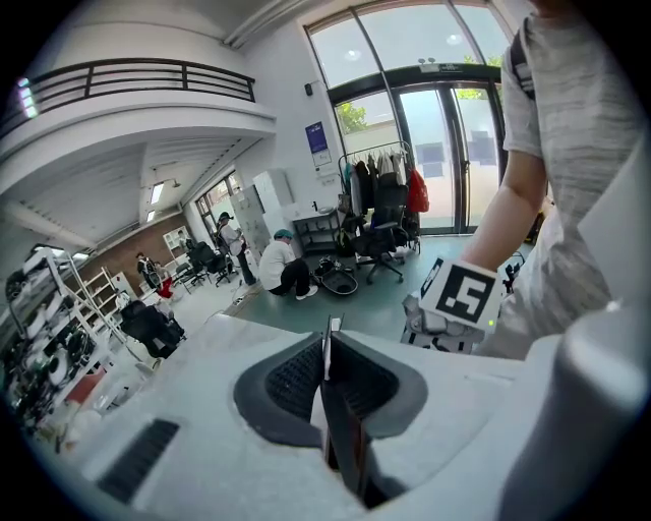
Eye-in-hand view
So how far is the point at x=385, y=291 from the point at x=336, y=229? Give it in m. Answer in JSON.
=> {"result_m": 1.42}
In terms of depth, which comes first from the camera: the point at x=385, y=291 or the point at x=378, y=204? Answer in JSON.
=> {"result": "point at x=385, y=291"}
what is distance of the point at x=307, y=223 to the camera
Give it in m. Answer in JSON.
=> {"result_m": 2.85}
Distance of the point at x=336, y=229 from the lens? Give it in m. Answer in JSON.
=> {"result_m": 2.64}
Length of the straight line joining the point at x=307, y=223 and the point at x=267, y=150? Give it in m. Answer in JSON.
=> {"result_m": 1.68}
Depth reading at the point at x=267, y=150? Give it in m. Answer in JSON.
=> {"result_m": 2.53}
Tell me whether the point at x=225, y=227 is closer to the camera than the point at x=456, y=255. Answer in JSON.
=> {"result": false}
